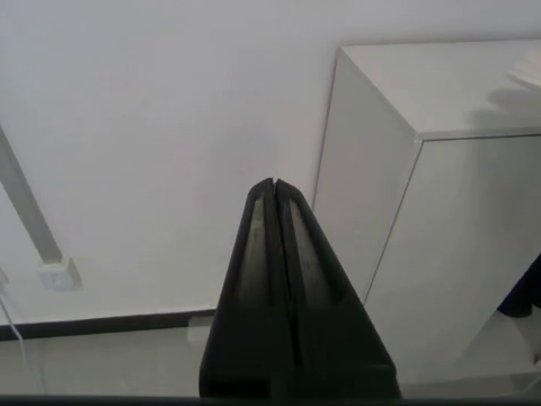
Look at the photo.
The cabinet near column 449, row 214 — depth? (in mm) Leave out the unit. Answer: 502
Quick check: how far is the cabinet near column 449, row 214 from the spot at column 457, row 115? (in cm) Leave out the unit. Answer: 13.3
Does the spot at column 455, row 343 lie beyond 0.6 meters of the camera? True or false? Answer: True
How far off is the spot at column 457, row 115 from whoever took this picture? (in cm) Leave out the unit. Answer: 43.9
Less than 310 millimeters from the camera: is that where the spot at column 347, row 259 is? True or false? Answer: False
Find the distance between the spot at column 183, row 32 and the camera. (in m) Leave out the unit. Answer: 0.587
